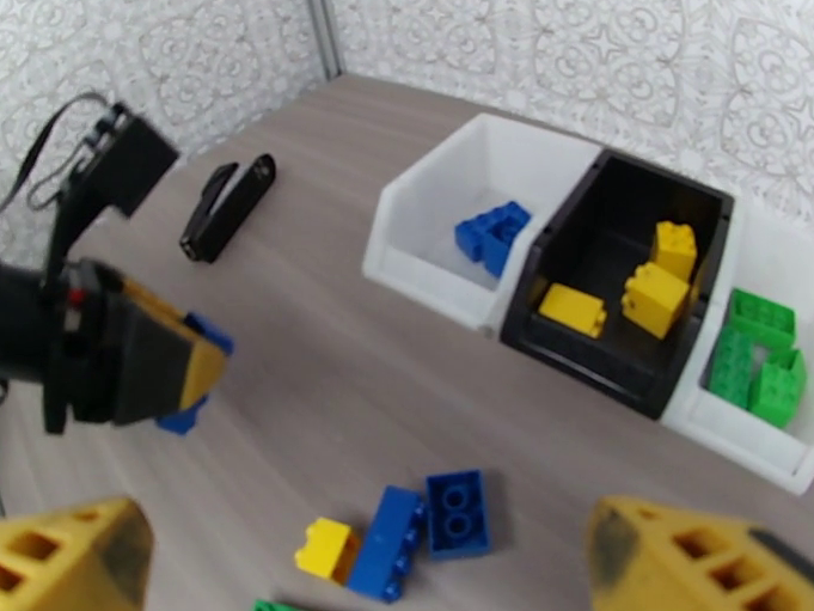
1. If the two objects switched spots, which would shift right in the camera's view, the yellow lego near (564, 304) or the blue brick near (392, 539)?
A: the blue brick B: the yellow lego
A
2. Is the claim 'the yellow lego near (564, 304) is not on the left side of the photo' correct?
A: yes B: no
A
